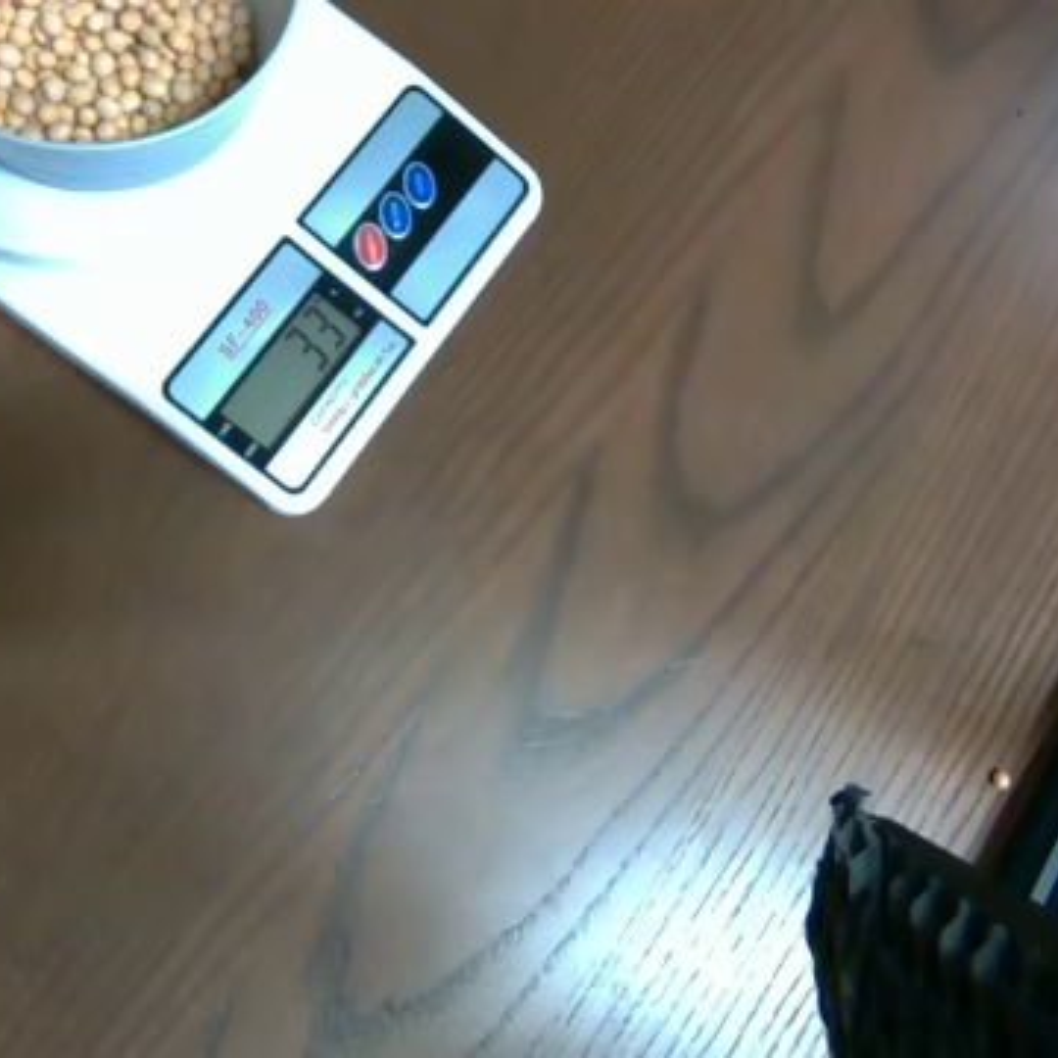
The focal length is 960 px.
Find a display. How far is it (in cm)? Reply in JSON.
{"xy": [312, 342], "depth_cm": 31.3}
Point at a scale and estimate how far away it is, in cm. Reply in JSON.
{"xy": [254, 289], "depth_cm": 30.9}
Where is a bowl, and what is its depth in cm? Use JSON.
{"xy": [83, 166], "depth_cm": 25.9}
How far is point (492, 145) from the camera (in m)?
0.33
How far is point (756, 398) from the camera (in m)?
0.35
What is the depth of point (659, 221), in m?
0.36
